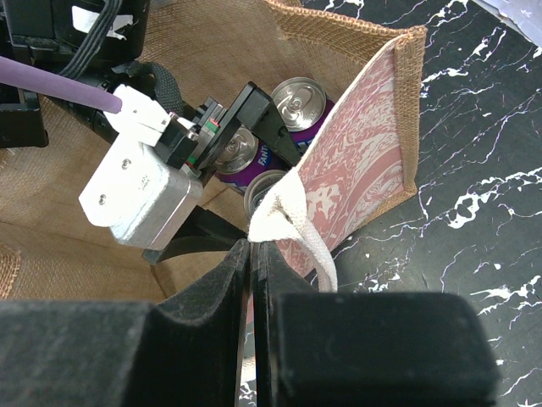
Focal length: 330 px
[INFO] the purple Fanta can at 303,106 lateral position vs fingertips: 1.6 inches to the right
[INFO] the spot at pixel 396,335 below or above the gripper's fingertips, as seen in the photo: below
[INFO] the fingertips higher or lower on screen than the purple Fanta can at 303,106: lower
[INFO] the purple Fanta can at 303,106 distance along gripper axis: 6.9 inches
